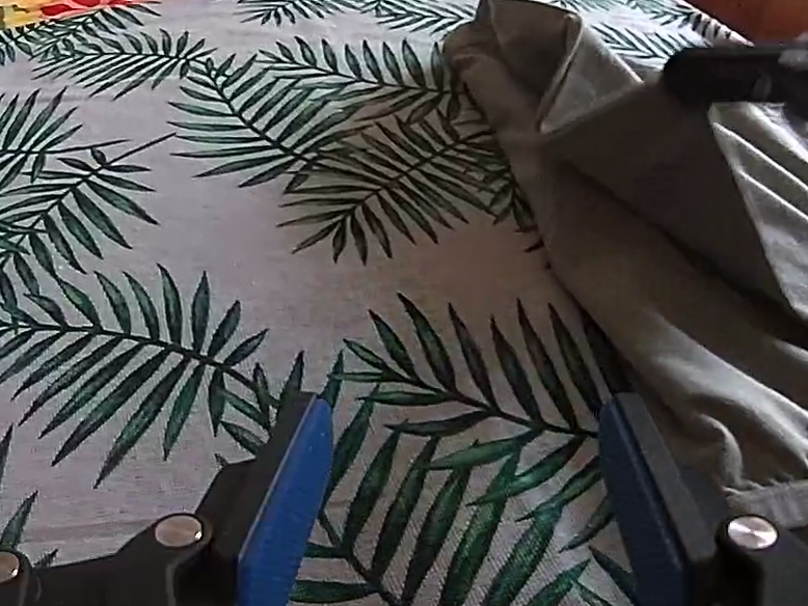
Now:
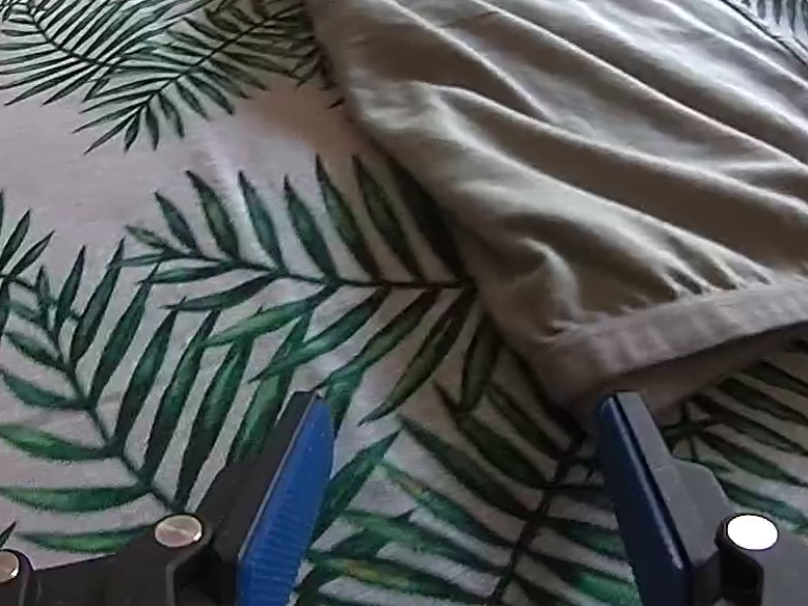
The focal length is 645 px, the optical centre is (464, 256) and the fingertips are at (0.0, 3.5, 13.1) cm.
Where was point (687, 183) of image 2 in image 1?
out of view
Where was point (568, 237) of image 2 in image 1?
[739, 419]
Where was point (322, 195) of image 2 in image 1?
[525, 341]
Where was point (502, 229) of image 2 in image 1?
[689, 406]
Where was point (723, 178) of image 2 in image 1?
out of view
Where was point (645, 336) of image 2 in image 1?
[786, 506]
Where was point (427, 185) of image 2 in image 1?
[621, 349]
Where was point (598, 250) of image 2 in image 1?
[760, 433]
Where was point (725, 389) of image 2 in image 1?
out of view
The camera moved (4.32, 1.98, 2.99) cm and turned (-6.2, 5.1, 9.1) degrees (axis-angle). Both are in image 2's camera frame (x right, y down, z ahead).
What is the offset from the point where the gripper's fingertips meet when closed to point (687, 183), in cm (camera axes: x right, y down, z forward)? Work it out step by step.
Same point in image 1: out of view, so can't triangulate
Depth by eye ≈ 17.2 cm
Right of the camera ≈ 6.2 cm
Down from the camera ≈ -2.0 cm
From the fingertips = (right, down, depth) - fingertips = (6.2, -2.0, 17.2) - (0.0, 3.5, 13.1) = (6.2, -5.5, 4.1) cm
Between the fingers? no
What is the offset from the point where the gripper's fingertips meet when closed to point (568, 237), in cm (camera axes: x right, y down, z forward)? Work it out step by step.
Same point in image 1: (739, 419)
Lens distortion: too large to triangulate
Depth by eye ≈ 15.1 cm
Right of the camera = (x - centre x) · depth / focal length = (568 - 464) · 15.1 / 645 = 2.4 cm
Down from the camera = (y - centre y) · depth / focal length = (237 - 256) · 15.1 / 645 = -0.4 cm
From the fingertips = (right, down, depth) - fingertips = (2.4, -0.4, 15.1) - (0.0, 3.5, 13.1) = (2.4, -3.9, 2.0) cm
Between the fingers? no
